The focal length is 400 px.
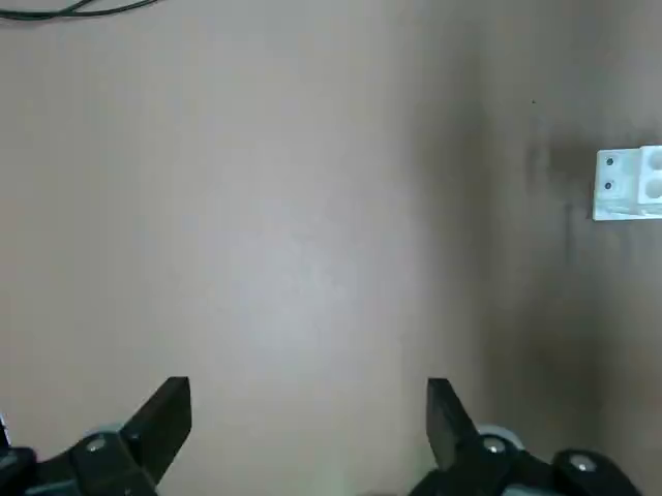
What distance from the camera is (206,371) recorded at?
67.1 cm

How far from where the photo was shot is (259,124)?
1.923ft

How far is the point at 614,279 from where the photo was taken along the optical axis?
0.596 m

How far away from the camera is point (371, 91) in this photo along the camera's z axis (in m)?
0.567

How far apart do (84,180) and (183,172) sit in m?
0.161

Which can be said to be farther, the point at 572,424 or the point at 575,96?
the point at 572,424

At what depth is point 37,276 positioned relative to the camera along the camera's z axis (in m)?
0.658

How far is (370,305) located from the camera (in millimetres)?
630

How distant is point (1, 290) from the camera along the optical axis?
66.8 cm

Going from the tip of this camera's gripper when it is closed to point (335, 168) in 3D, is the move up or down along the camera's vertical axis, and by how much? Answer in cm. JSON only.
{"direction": "up", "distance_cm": 17.6}

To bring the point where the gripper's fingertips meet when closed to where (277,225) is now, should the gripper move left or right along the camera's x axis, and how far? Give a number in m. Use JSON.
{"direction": "left", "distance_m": 0.076}

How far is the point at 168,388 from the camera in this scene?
0.128 m

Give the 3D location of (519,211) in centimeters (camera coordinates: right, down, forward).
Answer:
(27.4, -6.2, 58.7)

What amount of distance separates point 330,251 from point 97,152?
388 millimetres

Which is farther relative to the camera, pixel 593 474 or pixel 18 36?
pixel 18 36

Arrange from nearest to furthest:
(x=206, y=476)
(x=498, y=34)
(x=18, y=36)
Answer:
(x=498, y=34), (x=18, y=36), (x=206, y=476)

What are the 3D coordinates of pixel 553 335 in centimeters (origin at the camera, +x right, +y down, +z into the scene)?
(34.3, 12.7, 61.9)

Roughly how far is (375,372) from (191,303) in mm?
319

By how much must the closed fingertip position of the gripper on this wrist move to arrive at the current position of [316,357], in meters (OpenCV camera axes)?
(-0.019, 0.118, 0.497)

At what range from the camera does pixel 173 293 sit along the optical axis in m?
0.648

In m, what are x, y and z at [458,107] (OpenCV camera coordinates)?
(0.177, -0.206, 0.564)

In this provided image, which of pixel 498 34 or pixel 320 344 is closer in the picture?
pixel 498 34

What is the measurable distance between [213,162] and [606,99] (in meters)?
0.565

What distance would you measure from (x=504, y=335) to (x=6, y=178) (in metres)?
0.821

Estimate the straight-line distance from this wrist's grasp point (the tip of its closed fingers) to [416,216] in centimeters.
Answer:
47.4

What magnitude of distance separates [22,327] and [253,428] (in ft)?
1.418

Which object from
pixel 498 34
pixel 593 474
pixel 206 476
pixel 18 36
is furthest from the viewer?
pixel 206 476
